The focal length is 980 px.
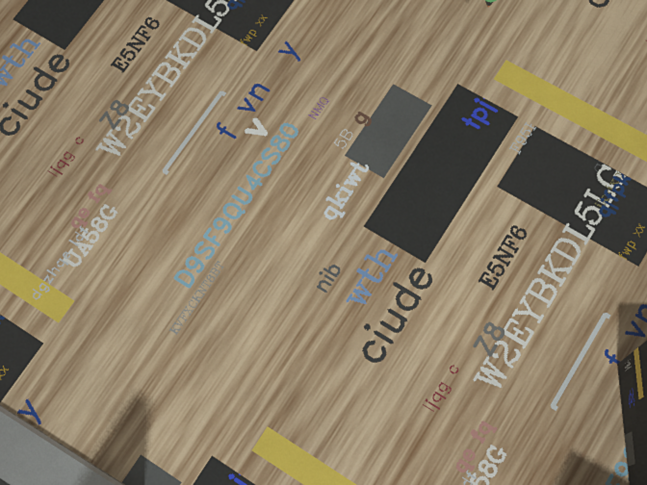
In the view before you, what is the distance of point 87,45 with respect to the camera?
0.582 meters

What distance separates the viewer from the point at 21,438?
0.502m

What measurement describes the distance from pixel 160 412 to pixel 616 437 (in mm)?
234

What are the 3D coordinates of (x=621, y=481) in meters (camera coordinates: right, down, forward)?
(0.149, 0.120, 0.490)

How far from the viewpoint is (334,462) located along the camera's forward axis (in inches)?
19.74

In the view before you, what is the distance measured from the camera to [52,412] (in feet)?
1.698

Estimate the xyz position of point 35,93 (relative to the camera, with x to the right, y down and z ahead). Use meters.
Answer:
(-0.167, -0.086, 0.574)

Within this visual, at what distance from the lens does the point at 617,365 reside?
507mm

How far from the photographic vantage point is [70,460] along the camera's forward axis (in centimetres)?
49.7

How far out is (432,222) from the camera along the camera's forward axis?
53.7cm

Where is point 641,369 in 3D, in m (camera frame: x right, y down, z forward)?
(0.150, 0.060, 0.461)

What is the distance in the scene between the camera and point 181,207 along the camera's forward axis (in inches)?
21.58

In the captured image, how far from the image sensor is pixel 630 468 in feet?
1.596
